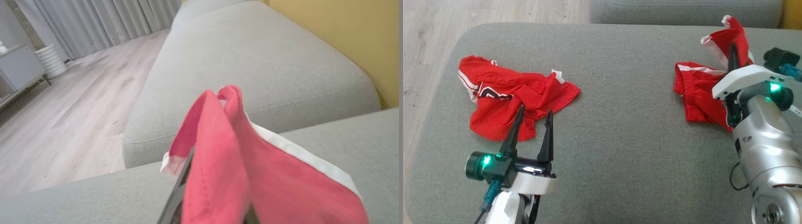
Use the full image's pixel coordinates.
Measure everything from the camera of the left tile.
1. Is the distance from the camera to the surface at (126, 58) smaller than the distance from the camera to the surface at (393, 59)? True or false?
False.
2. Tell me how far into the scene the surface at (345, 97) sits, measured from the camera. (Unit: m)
Estimated at 0.43 meters.
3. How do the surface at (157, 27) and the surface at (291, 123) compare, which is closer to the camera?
Closer: the surface at (291, 123)
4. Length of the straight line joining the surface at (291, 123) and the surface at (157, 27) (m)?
It's about 3.38 meters.
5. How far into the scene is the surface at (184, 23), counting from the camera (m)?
I'd say 1.29 meters.
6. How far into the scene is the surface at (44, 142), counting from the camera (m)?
1.48 meters from the camera.
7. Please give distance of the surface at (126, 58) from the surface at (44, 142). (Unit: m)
Somewhere around 1.44 meters.
